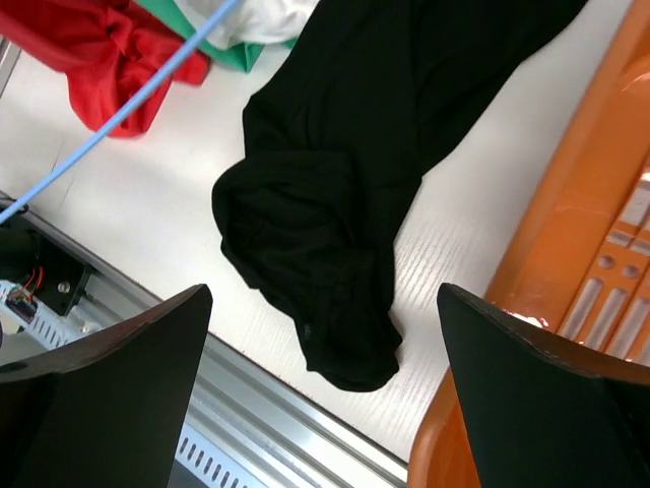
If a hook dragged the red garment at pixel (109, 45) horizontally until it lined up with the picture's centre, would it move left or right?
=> Right.
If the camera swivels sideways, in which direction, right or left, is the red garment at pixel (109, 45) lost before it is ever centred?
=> Right.
